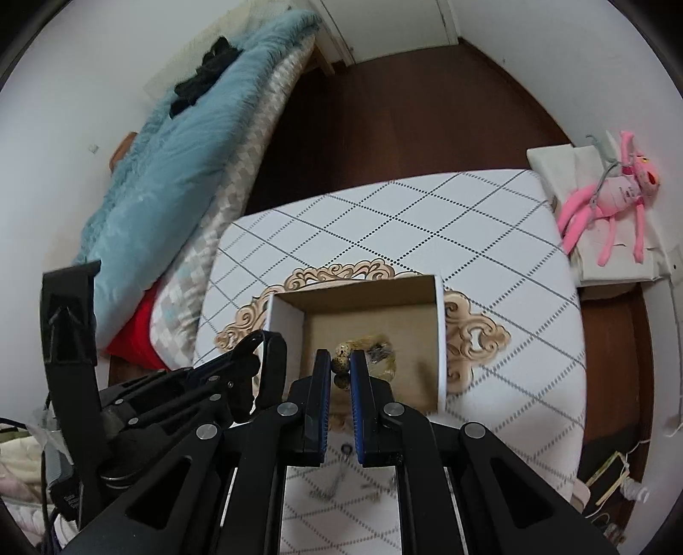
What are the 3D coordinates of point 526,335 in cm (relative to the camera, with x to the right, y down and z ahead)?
(20.0, 4.8, 22.7)

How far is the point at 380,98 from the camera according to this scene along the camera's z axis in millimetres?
1184

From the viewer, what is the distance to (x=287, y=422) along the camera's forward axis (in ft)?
0.241

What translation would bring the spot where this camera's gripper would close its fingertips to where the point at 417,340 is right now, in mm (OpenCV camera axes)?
(83, 18, 143)

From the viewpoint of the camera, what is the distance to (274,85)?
771 mm

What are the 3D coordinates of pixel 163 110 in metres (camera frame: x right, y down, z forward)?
(-1.207, -1.234, 1.179)

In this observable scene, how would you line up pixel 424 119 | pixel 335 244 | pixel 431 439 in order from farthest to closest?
pixel 424 119, pixel 335 244, pixel 431 439

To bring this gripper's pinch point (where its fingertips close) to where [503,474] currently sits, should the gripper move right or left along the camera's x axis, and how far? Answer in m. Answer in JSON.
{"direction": "right", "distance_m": 0.044}

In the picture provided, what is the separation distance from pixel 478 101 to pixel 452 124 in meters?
0.264

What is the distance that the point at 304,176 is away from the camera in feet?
3.798

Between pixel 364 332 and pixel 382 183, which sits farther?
pixel 382 183

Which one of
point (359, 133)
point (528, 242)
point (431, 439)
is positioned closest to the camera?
point (431, 439)

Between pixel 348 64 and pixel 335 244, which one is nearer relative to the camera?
pixel 335 244

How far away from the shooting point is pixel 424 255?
308 mm

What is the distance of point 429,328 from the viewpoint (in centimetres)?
27.2

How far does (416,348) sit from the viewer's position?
27.0cm

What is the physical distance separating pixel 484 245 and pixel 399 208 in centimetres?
12.6

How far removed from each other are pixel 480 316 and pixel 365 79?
5.909 feet

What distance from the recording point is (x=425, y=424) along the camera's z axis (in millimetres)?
71

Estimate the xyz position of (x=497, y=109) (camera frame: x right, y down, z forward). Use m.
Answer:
(0.761, -0.866, 0.870)

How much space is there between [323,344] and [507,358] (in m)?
0.214

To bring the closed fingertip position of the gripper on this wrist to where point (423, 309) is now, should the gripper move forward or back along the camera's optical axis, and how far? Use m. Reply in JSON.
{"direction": "forward", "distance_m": 0.153}

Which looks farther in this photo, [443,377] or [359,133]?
[359,133]

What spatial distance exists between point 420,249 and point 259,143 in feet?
2.007

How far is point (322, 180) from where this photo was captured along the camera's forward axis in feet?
3.610

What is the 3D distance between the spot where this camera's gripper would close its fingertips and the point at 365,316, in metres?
0.180

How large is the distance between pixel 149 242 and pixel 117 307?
0.493 feet
